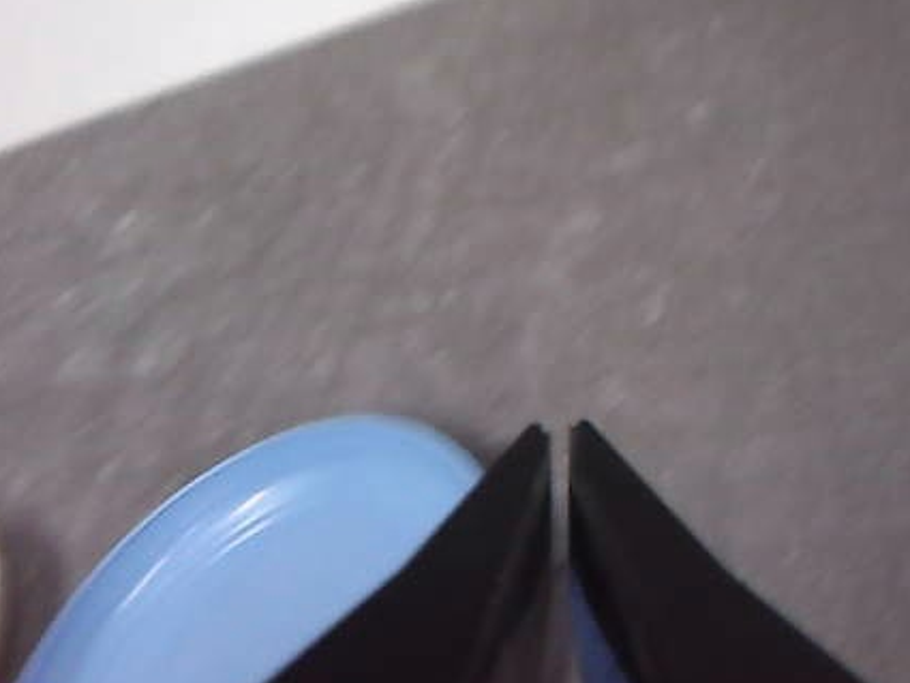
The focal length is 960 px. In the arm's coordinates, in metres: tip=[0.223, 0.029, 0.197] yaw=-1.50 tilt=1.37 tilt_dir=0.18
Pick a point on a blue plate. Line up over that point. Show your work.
Blue plate: pixel (268, 547)
Spot straight below the gripper: below the image
Gap right in the image ~ -0.197 m
Gap up in the image ~ 0.155 m
Image right, in the arm's axes = (cos(yaw), sin(yaw)) = (cos(-1.50), sin(-1.50)) = (0.071, -0.997)
Image up, in the arm's axes = (-sin(yaw), cos(yaw)) = (0.997, 0.071)
Move = gap right * image right + gap up * image up = -0.197 * (0.071, -0.997) + 0.155 * (0.997, 0.071) = (0.141, 0.207) m
Target = tip + move = (0.223, 0.029) + (0.141, 0.207) = (0.364, 0.236) m
Distance to move = sqrt(0.141**2 + 0.207**2) = 0.250 m
Lined up before the move (within 0.02 m)? 0.250 >= 0.02, so no
